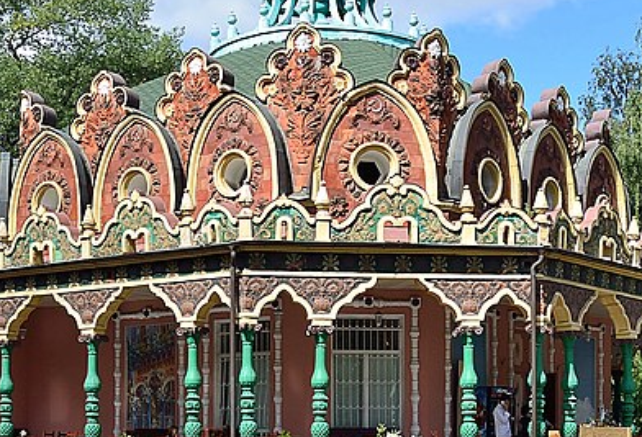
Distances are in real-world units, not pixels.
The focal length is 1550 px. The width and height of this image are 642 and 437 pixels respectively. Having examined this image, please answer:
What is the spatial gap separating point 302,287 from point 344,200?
429 centimetres

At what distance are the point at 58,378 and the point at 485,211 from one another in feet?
40.4

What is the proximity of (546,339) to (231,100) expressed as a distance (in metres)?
9.15

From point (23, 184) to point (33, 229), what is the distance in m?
4.73

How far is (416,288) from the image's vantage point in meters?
33.5

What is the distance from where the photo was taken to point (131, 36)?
184ft

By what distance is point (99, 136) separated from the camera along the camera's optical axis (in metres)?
39.3

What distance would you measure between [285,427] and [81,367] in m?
7.23

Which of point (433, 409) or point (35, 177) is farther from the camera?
point (35, 177)

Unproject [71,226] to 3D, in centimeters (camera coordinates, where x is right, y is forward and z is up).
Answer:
(-572, 3534, -19)

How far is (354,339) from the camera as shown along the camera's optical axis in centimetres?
3395

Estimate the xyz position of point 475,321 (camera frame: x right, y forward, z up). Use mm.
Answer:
(3073, 30828, -2046)

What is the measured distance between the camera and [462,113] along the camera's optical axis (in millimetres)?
35385

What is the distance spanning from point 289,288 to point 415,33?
1278cm

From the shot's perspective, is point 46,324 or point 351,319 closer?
point 351,319

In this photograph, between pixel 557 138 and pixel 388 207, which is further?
pixel 557 138

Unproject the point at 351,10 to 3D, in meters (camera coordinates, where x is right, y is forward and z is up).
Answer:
(0.81, 41.15, 5.56)

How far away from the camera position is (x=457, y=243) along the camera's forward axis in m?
31.2

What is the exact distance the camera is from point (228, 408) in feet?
114

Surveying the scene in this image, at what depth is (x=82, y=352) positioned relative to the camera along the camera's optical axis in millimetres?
39301

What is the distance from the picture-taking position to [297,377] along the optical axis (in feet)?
113
